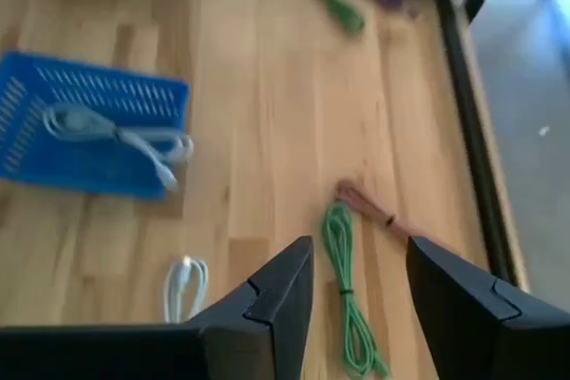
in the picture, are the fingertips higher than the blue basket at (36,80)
No.
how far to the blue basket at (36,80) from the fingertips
Around 37 cm.
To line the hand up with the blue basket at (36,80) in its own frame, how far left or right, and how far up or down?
28 cm left, 4 cm up.
